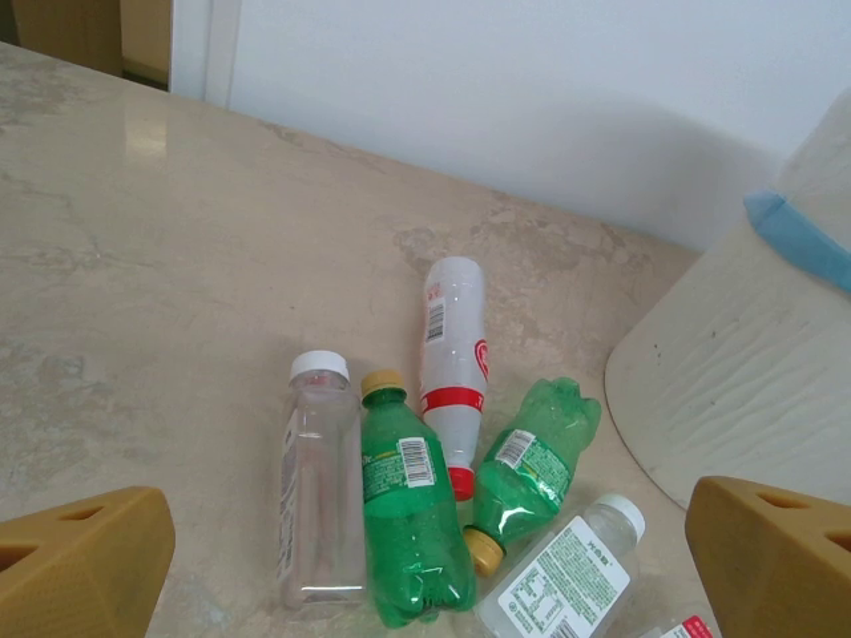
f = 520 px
**Question:** If someone who confuses left with right were asked to point at the object on the left here, which would they point at, the white cap at 317,359 or the green bottle at 527,471?
**Answer:** The green bottle.

**Question:** To shift the view from the yellow cap at 486,552 toward the white cap at 317,359, should the camera pan right or left?
**Answer:** Left.

